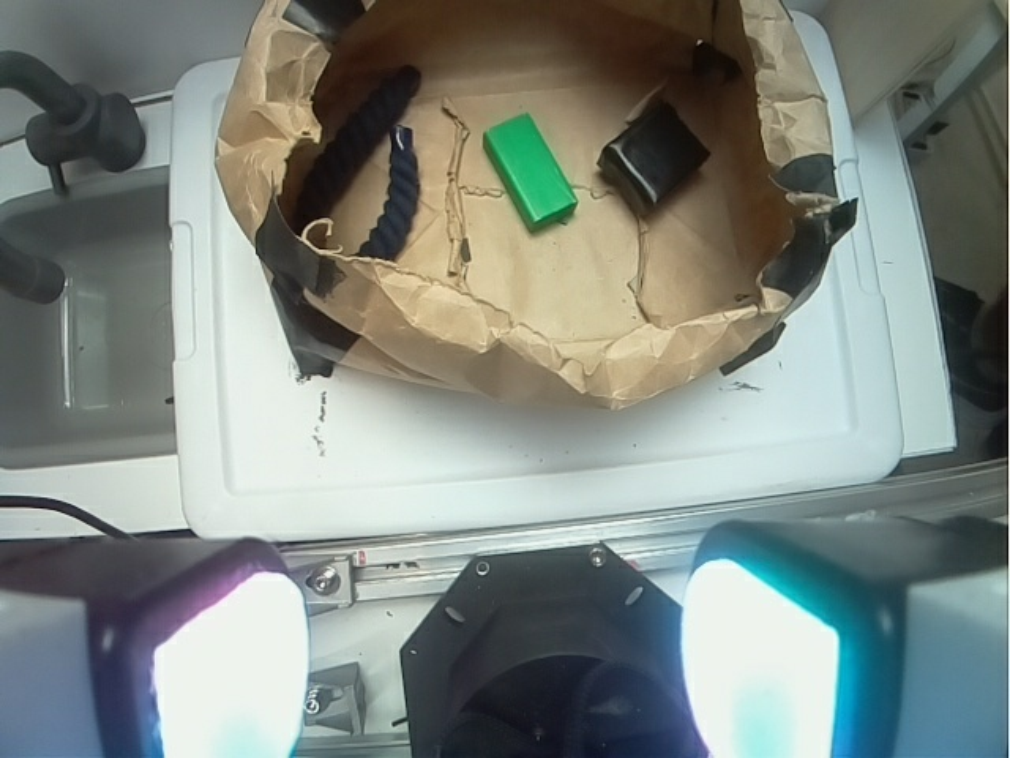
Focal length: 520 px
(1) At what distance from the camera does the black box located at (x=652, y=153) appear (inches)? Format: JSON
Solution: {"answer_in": 10.9}
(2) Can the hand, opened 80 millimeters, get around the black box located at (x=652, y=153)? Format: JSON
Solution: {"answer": true}
